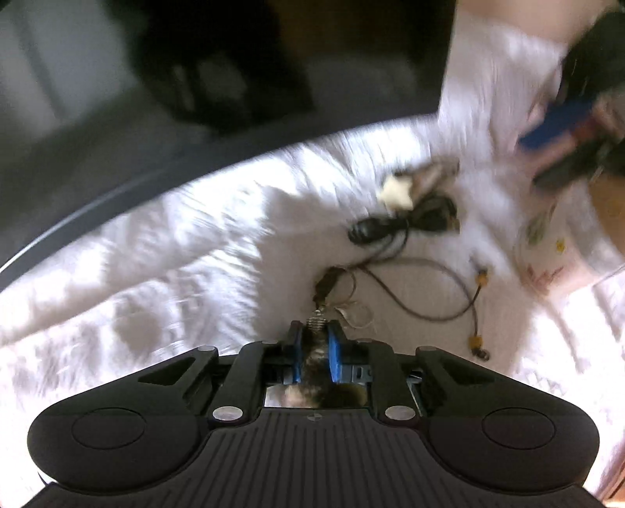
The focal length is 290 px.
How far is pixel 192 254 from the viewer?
19.7cm

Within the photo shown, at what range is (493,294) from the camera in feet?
0.722

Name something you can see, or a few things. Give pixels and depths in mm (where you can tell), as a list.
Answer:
- furry charm (312,361)
- cloth (175,242): 204 mm

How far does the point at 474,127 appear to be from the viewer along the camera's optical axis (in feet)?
0.910

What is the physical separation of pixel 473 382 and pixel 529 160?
305 mm

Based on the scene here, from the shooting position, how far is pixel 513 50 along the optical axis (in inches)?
11.75

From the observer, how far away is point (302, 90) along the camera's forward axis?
14.4 cm

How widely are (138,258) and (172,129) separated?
0.113m

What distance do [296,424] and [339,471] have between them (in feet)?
0.056

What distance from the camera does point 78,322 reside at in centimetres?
16.0

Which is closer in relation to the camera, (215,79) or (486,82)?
(215,79)

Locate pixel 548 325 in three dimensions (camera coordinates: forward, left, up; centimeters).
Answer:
(21.0, -21.4, -6.4)

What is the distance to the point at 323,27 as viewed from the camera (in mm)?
114

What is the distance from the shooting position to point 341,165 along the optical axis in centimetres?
24.6

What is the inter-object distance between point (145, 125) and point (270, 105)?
70mm

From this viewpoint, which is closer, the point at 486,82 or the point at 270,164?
the point at 270,164

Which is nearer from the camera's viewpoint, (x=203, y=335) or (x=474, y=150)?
(x=203, y=335)

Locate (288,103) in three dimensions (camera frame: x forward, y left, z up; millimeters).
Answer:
(148, 20, 88)
